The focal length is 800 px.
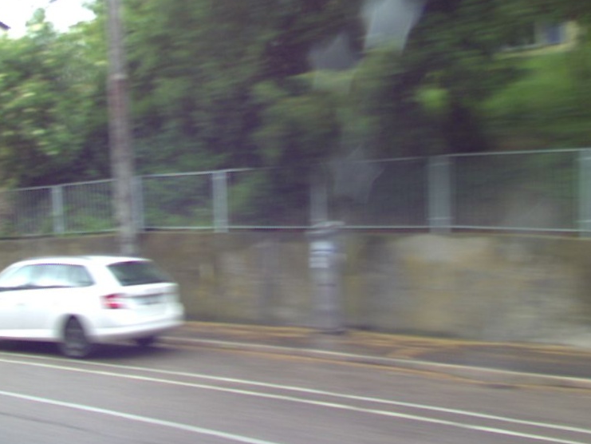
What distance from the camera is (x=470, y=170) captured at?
14347mm

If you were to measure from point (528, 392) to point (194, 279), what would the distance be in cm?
818

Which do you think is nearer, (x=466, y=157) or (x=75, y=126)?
(x=466, y=157)

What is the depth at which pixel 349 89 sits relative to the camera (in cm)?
1157

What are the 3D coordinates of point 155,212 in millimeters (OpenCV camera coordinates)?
(-3143, -195, 17562)

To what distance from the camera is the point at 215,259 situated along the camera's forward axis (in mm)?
15254

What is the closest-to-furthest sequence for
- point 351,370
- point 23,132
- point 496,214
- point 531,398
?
point 531,398 < point 351,370 < point 496,214 < point 23,132

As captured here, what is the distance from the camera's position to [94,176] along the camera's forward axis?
1885cm

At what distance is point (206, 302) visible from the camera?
15.2 meters

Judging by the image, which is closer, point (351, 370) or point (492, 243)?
point (351, 370)

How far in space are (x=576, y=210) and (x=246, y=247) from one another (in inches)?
225

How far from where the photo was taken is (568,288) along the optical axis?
36.9 feet

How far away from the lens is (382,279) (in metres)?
13.1

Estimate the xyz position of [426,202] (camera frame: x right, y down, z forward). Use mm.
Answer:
(2204, -318, 14169)

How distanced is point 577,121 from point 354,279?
5131 millimetres

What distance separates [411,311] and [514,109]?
5443mm

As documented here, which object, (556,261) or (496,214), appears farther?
(496,214)

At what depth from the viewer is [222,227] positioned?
15498mm

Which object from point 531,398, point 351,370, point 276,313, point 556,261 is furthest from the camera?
point 276,313

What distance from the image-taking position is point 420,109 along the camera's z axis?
12.9 metres

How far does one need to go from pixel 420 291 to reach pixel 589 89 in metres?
4.75

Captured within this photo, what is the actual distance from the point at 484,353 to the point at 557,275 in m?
1.58

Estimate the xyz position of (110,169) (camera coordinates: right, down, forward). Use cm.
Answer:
(-462, -127, 1949)
